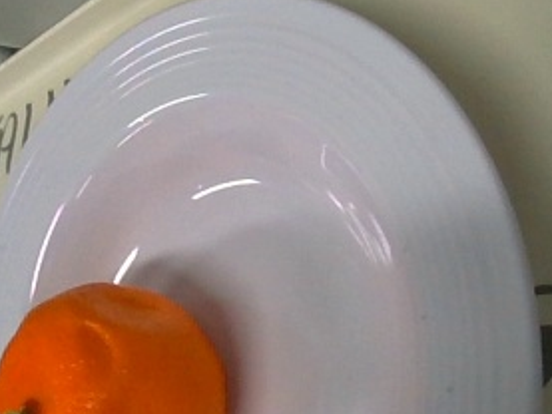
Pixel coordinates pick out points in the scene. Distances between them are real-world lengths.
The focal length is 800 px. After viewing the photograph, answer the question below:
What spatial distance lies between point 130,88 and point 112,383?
0.104 meters

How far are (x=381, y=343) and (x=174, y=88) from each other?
105 millimetres

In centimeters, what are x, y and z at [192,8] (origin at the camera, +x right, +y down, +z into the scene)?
(-2.6, -6.1, 24.9)

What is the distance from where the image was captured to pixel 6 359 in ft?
0.756

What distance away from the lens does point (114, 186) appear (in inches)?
11.29

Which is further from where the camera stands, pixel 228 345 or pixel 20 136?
pixel 20 136

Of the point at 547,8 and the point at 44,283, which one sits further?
the point at 44,283

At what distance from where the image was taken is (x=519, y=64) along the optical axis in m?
0.210

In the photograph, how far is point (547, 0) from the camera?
209mm

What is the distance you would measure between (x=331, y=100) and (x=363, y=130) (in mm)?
14

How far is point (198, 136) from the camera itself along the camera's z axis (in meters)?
0.269

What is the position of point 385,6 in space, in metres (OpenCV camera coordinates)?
(0.032, -0.059, 0.241)

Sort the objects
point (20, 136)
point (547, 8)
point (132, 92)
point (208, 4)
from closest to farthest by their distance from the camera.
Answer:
point (547, 8) < point (208, 4) < point (132, 92) < point (20, 136)

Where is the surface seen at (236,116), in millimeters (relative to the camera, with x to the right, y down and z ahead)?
(-13, -29, 255)

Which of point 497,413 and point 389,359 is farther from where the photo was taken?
point 389,359

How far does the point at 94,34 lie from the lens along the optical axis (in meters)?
0.330

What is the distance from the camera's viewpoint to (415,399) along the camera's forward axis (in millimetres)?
191

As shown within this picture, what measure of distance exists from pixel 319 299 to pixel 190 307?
0.055 metres

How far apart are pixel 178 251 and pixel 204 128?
0.154 ft

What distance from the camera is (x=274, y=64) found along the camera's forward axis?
233 millimetres

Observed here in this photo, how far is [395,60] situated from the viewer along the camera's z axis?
0.658 ft

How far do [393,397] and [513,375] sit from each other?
5.1 centimetres

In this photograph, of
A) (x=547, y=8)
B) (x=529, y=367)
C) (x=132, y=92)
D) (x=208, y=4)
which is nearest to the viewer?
(x=529, y=367)
